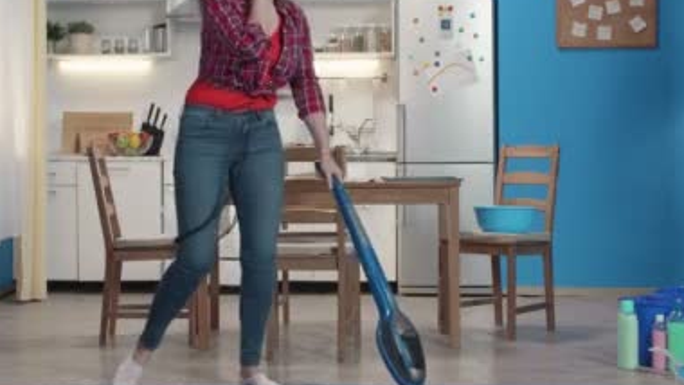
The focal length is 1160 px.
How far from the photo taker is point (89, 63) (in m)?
7.25

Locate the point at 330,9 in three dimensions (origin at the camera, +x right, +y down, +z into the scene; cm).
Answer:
(-7, -114, 720)

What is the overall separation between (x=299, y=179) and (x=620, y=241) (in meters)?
2.81

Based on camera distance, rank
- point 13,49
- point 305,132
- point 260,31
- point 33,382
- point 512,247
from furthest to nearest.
1. point 305,132
2. point 13,49
3. point 512,247
4. point 33,382
5. point 260,31

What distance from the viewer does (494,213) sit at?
16.7 ft

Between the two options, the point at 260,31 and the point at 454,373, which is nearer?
the point at 260,31

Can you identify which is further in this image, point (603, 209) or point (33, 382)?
point (603, 209)

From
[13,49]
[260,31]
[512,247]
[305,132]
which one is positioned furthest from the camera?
[305,132]

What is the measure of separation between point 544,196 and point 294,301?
1.56m

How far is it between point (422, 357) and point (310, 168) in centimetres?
361

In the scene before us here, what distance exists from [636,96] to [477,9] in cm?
104

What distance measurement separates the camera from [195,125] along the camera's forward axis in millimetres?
3427

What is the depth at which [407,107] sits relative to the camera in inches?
264

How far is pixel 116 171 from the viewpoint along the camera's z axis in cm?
680

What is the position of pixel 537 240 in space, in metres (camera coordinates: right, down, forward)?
(0.85, 0.21, 5.03)

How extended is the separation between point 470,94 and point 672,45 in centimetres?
118

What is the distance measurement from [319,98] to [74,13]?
4.08 meters

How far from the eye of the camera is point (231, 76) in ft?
11.2

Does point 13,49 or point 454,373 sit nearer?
point 454,373

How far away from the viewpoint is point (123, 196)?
6.79 metres

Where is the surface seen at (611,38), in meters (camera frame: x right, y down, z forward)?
(1.55, -0.88, 6.61)

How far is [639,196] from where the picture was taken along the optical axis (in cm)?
663

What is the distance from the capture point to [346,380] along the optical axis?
395cm
